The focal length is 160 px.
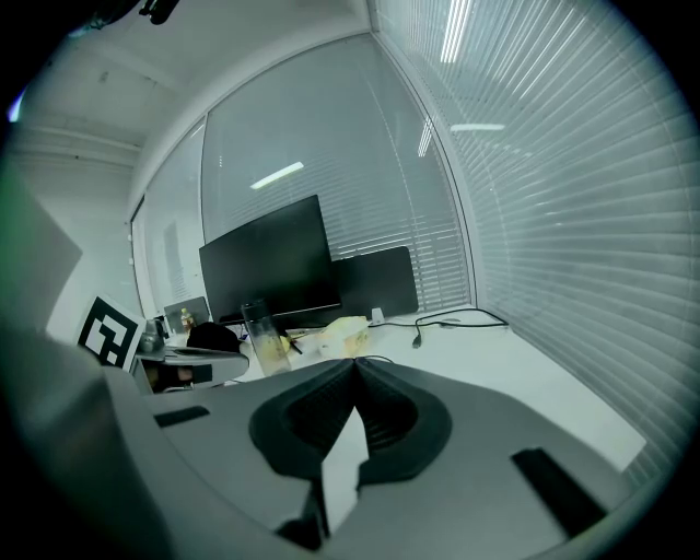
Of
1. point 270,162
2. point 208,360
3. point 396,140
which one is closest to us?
point 208,360

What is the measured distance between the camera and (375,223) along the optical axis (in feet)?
1.916

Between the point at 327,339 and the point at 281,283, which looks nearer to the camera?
the point at 327,339

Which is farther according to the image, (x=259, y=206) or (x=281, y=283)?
(x=259, y=206)

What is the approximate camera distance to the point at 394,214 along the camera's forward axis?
56.7 cm

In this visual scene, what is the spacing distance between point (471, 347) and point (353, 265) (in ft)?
1.353

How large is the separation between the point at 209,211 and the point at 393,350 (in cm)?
113.5

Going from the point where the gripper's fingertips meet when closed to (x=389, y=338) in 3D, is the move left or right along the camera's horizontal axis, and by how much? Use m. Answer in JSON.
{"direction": "right", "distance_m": 0.112}

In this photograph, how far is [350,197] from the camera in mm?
588

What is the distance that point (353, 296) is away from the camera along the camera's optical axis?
0.578 meters

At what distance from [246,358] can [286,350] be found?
0.321 m

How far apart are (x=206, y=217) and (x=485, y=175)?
128.9 centimetres

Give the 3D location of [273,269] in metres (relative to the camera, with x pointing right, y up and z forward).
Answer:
(-0.260, 0.031, 0.514)

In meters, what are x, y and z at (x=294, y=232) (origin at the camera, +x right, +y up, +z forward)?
(-0.181, 0.146, 0.489)

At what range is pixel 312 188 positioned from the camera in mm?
611

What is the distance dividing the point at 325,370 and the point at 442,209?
63.2 centimetres

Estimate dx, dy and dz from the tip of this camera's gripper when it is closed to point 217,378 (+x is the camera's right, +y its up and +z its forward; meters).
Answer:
(-0.147, -0.060, 0.032)

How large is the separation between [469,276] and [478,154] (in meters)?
0.395

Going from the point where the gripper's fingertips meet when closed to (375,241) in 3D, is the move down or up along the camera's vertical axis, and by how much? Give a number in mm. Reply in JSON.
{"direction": "up", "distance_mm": 192}

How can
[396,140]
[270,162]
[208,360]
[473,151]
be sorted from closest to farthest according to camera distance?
[208,360] < [473,151] < [396,140] < [270,162]

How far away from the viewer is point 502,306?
40.1 centimetres

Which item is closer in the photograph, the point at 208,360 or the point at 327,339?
the point at 208,360

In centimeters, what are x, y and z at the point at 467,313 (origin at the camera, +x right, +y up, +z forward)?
(36.9, -11.0, 46.5)

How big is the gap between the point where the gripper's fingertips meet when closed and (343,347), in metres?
0.296

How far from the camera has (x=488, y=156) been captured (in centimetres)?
30.1

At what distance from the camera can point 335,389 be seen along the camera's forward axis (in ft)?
0.280

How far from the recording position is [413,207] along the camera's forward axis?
54.9 cm
